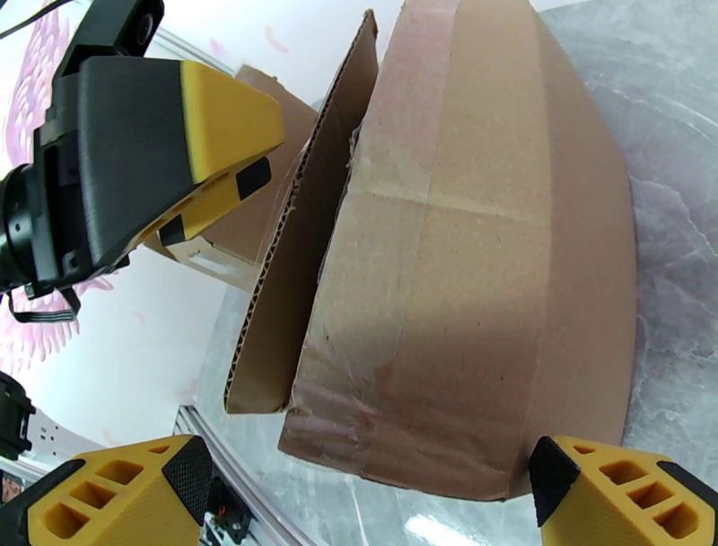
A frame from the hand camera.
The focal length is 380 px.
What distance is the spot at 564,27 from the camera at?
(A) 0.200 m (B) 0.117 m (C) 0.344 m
(C)
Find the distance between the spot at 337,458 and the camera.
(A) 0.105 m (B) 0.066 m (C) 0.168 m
(A)
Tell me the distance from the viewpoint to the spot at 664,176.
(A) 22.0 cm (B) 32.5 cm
(A)
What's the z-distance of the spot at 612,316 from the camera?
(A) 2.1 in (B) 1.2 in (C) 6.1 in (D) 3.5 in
(C)
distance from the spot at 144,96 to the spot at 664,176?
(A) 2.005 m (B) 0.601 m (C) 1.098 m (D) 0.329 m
(D)
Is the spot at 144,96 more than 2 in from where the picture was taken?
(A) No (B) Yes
(B)
